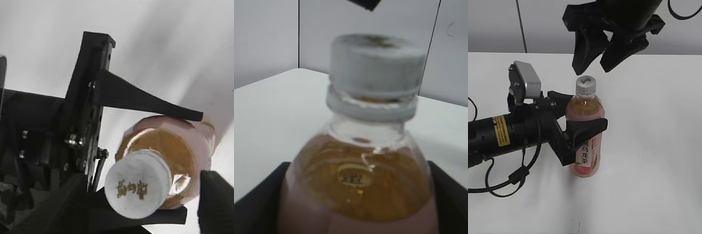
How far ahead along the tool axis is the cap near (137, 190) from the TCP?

0.013 metres

